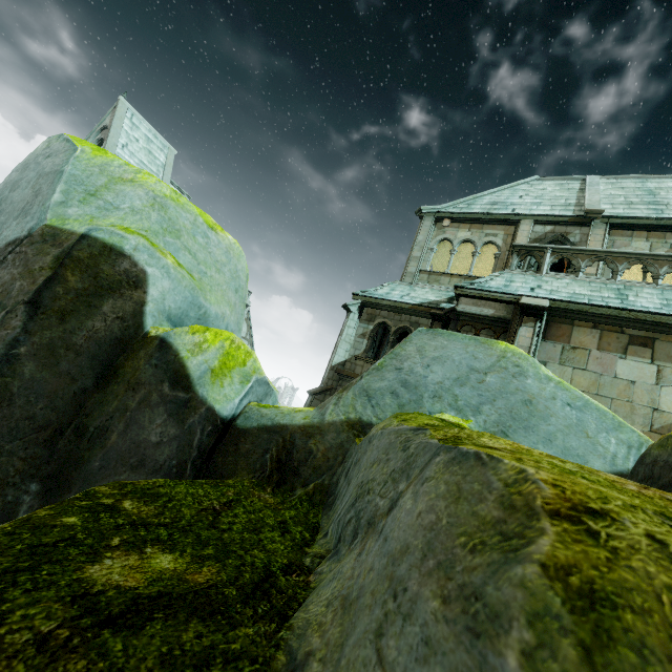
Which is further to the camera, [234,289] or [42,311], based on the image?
[234,289]

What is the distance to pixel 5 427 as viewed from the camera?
1.98 m

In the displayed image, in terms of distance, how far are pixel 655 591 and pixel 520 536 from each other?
163 mm

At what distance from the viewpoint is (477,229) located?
1570 cm

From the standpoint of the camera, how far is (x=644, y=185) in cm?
1630

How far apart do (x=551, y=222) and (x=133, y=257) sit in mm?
16408

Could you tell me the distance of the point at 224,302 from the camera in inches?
144

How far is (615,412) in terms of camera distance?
8758 millimetres

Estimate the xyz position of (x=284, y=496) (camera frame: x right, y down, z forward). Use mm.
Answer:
(-319, 982, 2061)

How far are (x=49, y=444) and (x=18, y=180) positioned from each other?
2.44 meters

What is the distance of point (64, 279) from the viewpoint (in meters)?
2.27

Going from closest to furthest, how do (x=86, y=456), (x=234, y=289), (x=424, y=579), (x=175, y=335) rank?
(x=424, y=579) < (x=86, y=456) < (x=175, y=335) < (x=234, y=289)

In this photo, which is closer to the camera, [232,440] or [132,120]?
[232,440]

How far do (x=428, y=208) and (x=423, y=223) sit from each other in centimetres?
86

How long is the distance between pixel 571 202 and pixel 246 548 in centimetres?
1989

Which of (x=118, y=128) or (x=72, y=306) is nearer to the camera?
(x=72, y=306)

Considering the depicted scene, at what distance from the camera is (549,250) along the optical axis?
11.6 meters

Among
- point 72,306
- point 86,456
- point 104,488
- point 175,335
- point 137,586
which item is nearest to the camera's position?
point 137,586

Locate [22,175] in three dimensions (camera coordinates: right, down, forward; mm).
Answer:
(-2771, -1416, 2971)

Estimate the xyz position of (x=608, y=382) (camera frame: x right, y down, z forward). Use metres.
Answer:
(7.33, 1.26, 9.04)

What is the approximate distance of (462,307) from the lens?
1118cm

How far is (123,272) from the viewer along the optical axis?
2596 millimetres

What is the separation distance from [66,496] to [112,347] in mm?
999
